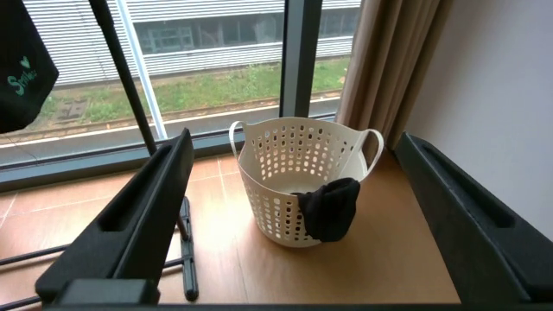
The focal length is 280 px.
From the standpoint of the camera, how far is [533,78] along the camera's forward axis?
74.3 centimetres

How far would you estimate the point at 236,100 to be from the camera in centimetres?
129.4

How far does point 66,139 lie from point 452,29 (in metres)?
1.548

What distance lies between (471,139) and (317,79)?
64.8cm

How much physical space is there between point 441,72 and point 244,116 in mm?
847

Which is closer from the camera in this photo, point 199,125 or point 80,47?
point 80,47

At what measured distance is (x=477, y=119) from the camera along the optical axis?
0.921 metres

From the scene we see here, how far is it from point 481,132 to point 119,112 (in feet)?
4.461

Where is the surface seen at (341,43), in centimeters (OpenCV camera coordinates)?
(29.0, -47.3, 118.5)

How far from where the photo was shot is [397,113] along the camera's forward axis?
1.222m

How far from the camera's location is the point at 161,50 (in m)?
1.048

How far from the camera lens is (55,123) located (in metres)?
1.113

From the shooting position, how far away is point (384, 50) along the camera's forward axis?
93.8cm

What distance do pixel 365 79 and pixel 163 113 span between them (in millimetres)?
854

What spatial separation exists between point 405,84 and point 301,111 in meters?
0.429

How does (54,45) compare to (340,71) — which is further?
(340,71)

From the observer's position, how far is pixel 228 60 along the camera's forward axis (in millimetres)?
1153

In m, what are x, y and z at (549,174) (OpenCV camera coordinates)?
(0.748, 0.055, 0.748)

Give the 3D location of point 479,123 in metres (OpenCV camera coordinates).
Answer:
(0.684, -0.105, 0.916)

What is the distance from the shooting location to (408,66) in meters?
1.021
